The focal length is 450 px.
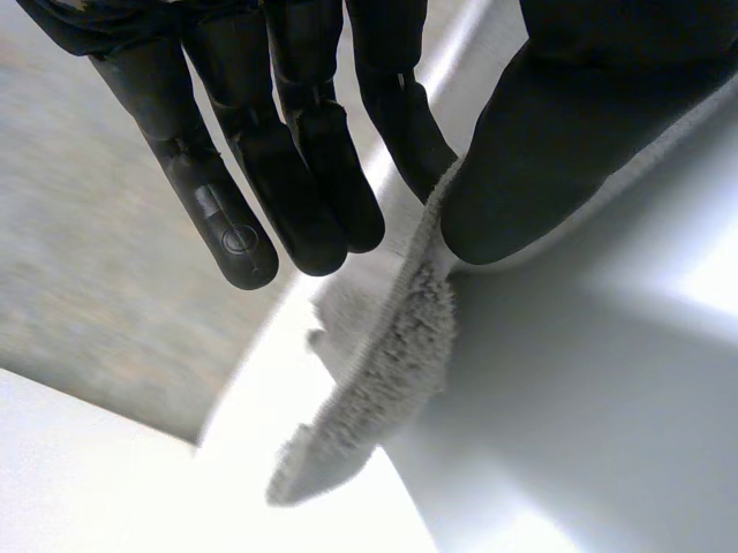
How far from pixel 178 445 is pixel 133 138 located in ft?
1.287

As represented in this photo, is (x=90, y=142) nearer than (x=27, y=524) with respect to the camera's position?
No

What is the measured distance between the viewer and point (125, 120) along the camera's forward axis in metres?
0.530

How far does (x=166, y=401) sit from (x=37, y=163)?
0.330m

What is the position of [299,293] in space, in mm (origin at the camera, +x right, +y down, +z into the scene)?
(-92, 17, 588)

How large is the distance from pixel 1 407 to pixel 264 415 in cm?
27.0

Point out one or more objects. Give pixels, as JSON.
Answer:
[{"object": "circular stamp", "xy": [235, 240]}]

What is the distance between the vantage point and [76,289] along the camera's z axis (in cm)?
54.7

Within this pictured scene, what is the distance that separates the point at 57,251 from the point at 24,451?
229 millimetres

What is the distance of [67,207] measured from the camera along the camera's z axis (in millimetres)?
527

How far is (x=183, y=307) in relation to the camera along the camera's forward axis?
59.2cm

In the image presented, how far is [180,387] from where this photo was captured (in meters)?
0.610

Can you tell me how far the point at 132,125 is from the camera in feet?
1.750

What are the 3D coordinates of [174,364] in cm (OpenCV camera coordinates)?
(-26.1, 11.3, 60.2)

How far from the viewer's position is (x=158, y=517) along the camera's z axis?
0.437m

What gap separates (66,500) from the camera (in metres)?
0.393

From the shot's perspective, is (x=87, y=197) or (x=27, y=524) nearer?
(x=27, y=524)

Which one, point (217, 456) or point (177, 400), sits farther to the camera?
point (177, 400)
